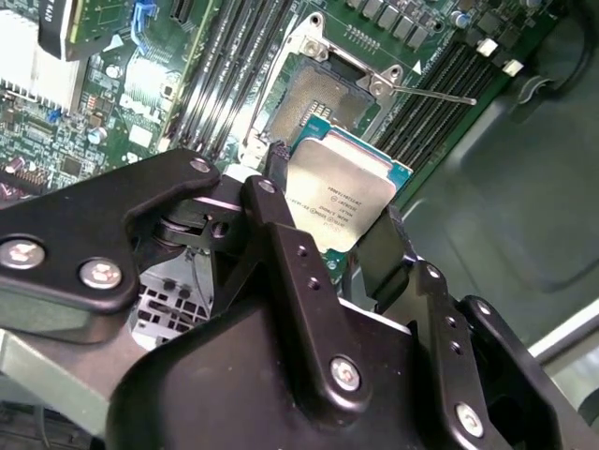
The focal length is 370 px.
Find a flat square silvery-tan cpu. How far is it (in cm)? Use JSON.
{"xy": [342, 192], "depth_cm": 14.8}
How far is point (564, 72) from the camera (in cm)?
19.1
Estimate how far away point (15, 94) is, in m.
0.224
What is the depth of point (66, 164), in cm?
25.6
